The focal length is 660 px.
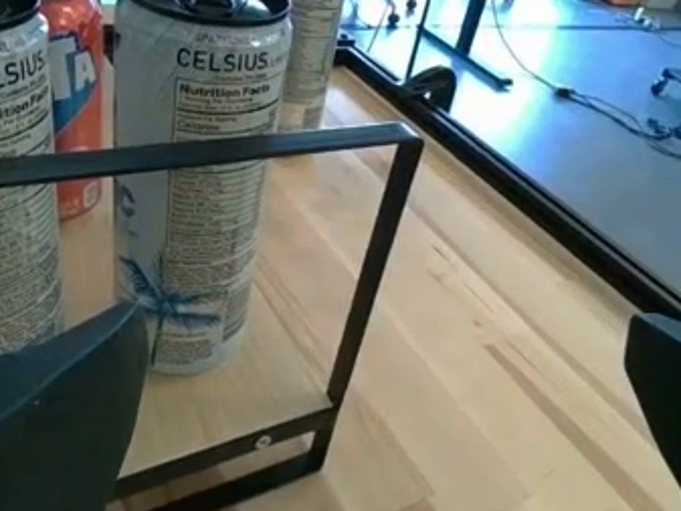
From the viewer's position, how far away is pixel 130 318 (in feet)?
0.327

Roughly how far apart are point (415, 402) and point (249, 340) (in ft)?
0.348

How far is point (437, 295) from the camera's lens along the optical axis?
43.7cm

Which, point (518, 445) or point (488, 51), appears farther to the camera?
point (488, 51)

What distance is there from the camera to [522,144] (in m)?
2.729

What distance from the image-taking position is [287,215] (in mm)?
478

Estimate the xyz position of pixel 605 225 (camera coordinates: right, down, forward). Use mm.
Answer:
(925, -107, 2302)

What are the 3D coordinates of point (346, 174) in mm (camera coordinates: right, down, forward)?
(5, -67, 541)

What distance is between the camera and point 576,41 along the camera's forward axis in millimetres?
4080

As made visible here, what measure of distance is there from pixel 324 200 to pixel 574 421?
9.28 inches

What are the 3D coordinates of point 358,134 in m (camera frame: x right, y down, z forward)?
(0.006, -0.037, 0.199)

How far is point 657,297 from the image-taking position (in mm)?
463

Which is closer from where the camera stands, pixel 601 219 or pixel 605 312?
pixel 605 312

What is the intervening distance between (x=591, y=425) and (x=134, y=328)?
0.333 m

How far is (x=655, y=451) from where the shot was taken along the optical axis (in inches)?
14.44

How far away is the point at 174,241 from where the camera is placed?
0.234 m

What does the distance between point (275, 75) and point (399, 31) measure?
3.516m

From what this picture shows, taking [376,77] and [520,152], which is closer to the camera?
[376,77]

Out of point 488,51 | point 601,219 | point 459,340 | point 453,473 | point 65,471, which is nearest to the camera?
point 65,471

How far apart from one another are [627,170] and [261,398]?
9.053 ft

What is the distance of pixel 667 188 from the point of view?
2652mm

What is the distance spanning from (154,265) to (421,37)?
135.88 inches

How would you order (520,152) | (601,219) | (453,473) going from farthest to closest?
(520,152)
(601,219)
(453,473)
